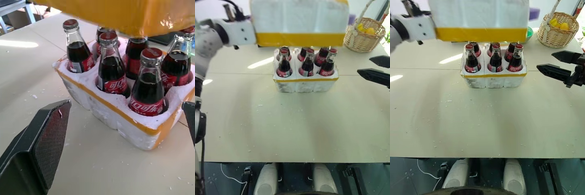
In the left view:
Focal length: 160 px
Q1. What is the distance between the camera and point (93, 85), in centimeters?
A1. 28.4

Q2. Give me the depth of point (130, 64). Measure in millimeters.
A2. 300

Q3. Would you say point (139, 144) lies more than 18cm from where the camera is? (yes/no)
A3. yes

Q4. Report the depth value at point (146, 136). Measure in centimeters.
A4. 23.0

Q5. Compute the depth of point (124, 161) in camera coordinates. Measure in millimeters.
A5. 292

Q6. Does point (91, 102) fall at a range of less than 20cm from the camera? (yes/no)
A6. no

